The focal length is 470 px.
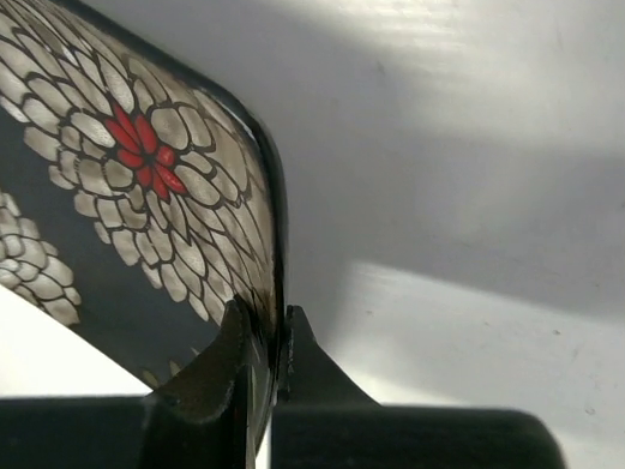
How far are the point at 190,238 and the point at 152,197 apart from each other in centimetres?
2.1

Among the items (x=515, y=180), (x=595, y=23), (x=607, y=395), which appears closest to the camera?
(x=595, y=23)

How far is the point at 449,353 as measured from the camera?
0.574 ft

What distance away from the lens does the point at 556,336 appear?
0.156 m

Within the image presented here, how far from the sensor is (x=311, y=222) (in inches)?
6.70

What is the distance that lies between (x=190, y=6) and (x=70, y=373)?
24.2 centimetres

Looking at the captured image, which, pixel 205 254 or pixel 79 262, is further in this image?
pixel 79 262

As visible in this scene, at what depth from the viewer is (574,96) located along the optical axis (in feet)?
0.406

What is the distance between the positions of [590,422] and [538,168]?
0.322 ft

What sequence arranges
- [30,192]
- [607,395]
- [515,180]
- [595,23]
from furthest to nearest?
1. [30,192]
2. [607,395]
3. [515,180]
4. [595,23]

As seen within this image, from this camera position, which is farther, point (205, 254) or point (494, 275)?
point (205, 254)

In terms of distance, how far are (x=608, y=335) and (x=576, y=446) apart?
2.09 inches

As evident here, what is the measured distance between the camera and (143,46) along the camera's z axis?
159mm

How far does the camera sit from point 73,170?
191mm

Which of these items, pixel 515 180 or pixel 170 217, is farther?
pixel 170 217

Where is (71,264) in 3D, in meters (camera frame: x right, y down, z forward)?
(-0.115, 0.014, 0.218)

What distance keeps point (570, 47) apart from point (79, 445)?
13.4cm

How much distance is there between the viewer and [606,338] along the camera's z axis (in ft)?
0.493

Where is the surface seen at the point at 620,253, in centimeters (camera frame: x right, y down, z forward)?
(8.9, 0.6, 13.7)

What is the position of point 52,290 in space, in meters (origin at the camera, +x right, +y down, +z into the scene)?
(-0.133, 0.029, 0.233)

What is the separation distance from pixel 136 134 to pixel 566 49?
13.8cm

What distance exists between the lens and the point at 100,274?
0.212 metres

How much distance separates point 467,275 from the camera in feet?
0.517
